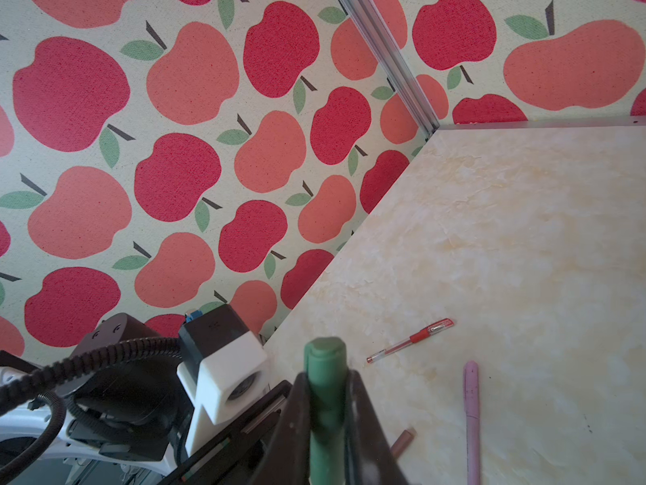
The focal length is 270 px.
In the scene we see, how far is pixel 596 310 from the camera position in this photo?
295mm

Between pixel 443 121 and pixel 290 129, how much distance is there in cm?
41.5

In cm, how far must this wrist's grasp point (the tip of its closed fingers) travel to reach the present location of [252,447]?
11.6

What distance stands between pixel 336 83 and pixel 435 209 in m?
0.368

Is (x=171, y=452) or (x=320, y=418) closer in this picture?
(x=320, y=418)

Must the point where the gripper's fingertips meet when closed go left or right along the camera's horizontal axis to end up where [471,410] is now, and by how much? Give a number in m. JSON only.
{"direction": "right", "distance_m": 0.173}

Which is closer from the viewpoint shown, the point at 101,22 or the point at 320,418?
the point at 320,418

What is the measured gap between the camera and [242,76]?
1.847 feet

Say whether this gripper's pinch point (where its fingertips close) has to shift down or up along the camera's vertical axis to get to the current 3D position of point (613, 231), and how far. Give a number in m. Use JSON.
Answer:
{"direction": "up", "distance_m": 0.059}

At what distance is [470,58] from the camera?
51.7 centimetres

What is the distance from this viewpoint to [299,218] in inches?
27.83

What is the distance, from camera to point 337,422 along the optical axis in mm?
91

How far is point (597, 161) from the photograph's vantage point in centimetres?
37.4

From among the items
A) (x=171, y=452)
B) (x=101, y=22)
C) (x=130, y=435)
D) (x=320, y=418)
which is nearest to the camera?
(x=320, y=418)

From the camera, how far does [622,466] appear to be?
0.765 ft

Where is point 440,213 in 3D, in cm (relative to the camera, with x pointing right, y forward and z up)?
(23.4, 53.2, 5.5)

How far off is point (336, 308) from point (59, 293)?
0.573 metres

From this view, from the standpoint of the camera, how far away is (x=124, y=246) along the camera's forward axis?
1.918ft

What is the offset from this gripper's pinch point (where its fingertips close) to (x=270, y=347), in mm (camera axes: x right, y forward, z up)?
(-130, 591, -196)

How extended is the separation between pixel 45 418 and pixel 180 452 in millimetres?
183

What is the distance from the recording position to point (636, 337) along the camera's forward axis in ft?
0.867

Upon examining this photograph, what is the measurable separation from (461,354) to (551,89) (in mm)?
447

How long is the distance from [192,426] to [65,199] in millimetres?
576

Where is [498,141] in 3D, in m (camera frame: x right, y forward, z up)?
(0.350, 0.527, 0.189)

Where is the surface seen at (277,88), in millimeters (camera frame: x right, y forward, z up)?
(-102, 594, 324)

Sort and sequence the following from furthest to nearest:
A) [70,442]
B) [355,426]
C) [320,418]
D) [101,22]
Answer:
[101,22] → [70,442] → [320,418] → [355,426]

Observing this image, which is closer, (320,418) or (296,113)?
(320,418)
